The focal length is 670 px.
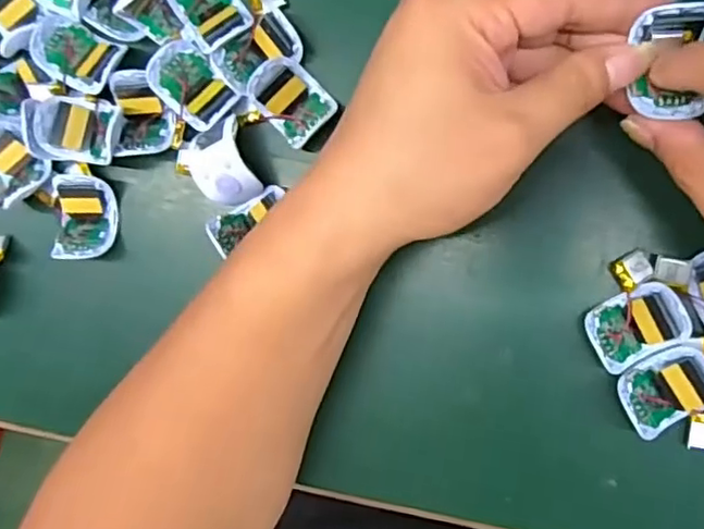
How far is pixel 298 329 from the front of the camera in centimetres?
25.4

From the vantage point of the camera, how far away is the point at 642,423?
28.9 centimetres

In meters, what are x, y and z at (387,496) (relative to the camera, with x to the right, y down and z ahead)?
(0.019, 0.111, 0.328)

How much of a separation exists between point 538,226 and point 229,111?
0.161 m

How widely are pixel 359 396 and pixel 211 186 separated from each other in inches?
4.92

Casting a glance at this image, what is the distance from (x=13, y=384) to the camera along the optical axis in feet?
1.304

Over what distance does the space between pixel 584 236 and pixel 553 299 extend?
1.36 inches

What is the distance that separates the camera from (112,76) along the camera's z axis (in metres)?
0.333

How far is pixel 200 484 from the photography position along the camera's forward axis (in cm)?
26.5

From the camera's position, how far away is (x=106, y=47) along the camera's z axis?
34.4 cm

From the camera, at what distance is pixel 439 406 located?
1.095 feet

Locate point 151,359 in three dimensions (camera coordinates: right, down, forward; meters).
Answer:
(-0.082, 0.039, 0.289)

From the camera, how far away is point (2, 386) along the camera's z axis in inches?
15.61

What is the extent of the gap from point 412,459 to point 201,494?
109 millimetres

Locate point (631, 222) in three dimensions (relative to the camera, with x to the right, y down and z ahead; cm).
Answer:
(13.5, -2.0, 30.9)

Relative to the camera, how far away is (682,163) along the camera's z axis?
236mm

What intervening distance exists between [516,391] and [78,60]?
0.895 feet
